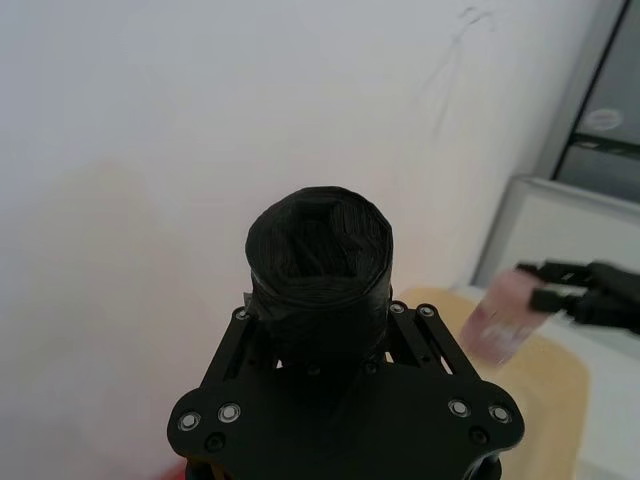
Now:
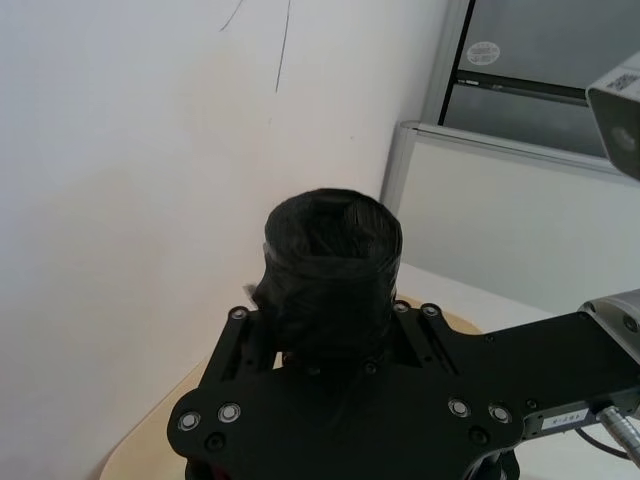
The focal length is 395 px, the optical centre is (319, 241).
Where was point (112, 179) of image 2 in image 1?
hidden
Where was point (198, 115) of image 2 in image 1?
[387, 162]
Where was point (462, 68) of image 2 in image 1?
[580, 131]
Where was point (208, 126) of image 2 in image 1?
[390, 169]
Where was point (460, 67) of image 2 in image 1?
[578, 130]
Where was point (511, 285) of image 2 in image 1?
[615, 341]
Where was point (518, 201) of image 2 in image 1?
[629, 259]
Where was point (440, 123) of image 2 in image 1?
[554, 179]
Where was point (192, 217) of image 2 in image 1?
hidden
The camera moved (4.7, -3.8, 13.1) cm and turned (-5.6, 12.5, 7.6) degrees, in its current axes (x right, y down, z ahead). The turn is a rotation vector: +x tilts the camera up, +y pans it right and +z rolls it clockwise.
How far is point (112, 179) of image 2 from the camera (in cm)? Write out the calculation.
Same point in image 1: hidden, so can't triangulate
Depth by eye ≈ 20.6 cm
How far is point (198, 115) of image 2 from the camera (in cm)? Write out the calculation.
Same point in image 1: (387, 162)
Lens distortion: small
With the camera's turn undone = (387, 162) rotated by (5.6, -12.5, -7.6) degrees = (287, 119)
Shift in x = 287 − 198 = 89 px
Pixels from centre = 287 − 319 = -32 px
Depth = (focal length × move right − pixels from centre × move ahead) / shift = (395 × 4.7 − (-32) × 13.1) / 89 = (1856.5 − (-419.2)) / 89 = 2275.7 / 89 = 25.6 cm
